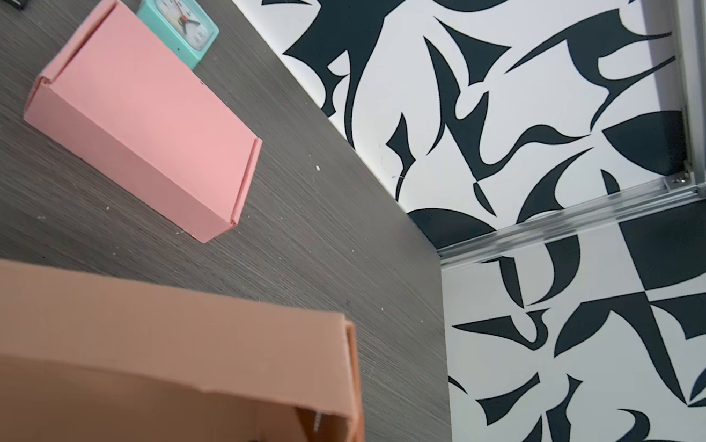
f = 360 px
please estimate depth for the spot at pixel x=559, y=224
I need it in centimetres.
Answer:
74.8 centimetres
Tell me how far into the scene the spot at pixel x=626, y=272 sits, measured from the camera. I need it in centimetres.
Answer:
65.9 centimetres
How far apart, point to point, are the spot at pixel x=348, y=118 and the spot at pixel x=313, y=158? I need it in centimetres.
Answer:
15.3 centimetres
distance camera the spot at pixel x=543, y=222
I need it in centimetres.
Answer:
76.3 centimetres
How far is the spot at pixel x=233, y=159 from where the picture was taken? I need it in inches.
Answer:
12.1 inches
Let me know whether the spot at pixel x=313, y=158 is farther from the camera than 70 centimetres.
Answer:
No
